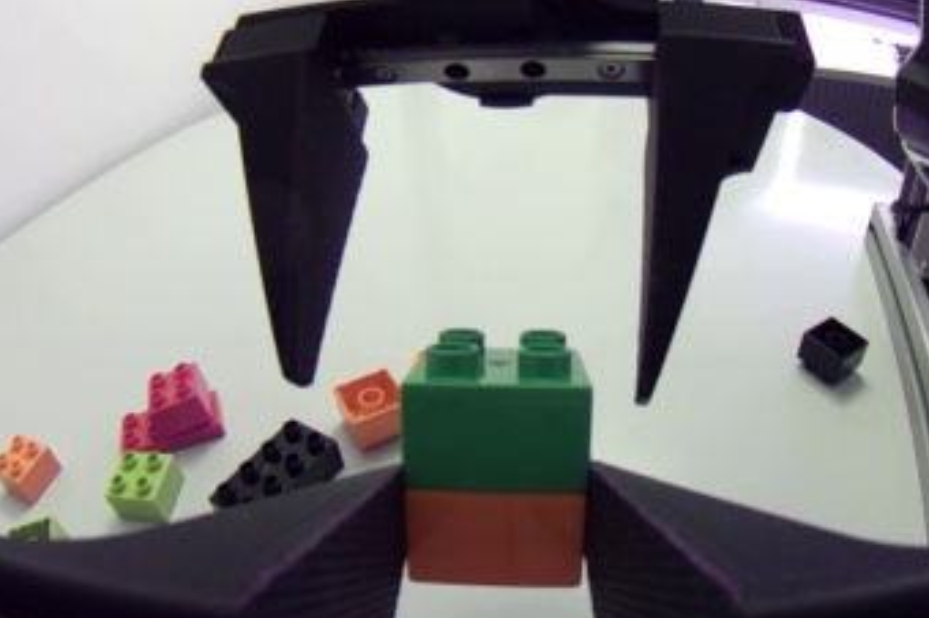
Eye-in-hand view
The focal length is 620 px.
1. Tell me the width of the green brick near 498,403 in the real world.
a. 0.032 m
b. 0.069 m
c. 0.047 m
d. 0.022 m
a. 0.032 m
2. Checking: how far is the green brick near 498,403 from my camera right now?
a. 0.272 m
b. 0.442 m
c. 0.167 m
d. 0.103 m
d. 0.103 m
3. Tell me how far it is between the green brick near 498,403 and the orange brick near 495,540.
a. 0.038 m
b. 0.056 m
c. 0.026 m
c. 0.026 m
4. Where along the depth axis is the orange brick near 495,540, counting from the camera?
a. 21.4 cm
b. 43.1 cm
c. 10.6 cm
c. 10.6 cm
